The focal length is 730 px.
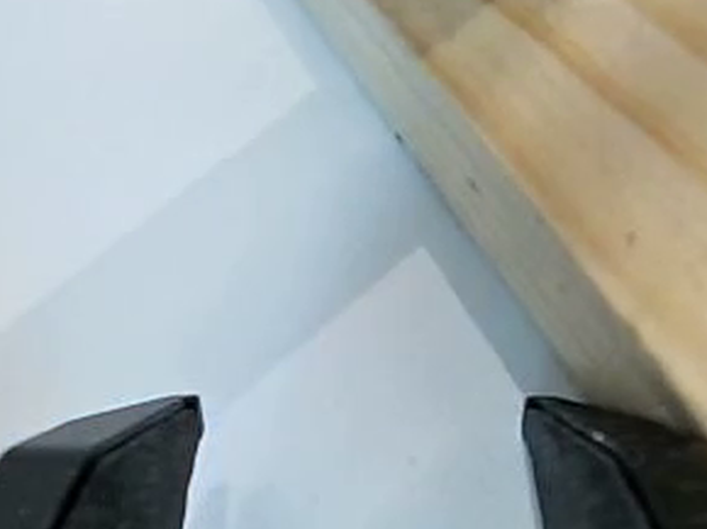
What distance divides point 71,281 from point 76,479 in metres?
0.080

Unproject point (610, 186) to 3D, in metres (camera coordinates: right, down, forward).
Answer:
(0.030, -0.009, 0.087)

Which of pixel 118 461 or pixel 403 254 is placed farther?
pixel 403 254

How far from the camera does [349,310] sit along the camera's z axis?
0.120 metres

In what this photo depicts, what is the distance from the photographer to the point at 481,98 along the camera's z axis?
0.099 metres

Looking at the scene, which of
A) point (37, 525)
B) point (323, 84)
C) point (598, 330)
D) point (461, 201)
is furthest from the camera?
point (323, 84)

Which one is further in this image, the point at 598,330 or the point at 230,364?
the point at 230,364

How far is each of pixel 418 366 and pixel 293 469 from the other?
0.024 metres

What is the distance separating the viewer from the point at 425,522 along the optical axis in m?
0.098

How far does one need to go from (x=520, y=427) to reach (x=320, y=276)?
4.3 cm

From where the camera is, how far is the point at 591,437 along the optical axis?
7.6cm

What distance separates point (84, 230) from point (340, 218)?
0.052 meters

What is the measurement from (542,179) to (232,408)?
0.059 metres

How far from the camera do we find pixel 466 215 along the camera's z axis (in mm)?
117

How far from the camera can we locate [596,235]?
0.278 feet

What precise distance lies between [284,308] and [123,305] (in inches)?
1.23

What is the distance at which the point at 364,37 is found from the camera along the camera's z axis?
0.127 metres

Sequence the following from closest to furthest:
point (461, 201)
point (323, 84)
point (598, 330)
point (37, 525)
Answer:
1. point (37, 525)
2. point (598, 330)
3. point (461, 201)
4. point (323, 84)

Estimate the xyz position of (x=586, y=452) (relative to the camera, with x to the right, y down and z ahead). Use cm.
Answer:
(2.4, 2.0, 7.5)

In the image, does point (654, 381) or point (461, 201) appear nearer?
point (654, 381)

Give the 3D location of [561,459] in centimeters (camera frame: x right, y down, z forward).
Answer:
(2.4, 2.2, 8.1)

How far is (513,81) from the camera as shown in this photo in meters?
0.099

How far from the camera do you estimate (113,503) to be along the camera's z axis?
71 mm
